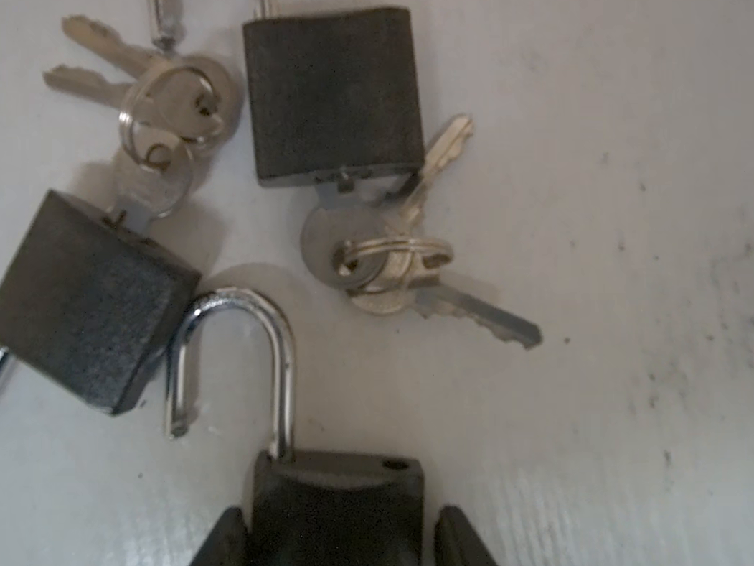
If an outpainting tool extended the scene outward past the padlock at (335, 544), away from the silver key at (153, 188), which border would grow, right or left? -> right
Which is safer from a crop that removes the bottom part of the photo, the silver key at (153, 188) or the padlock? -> the silver key
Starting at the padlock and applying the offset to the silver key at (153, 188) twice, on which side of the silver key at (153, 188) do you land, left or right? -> left
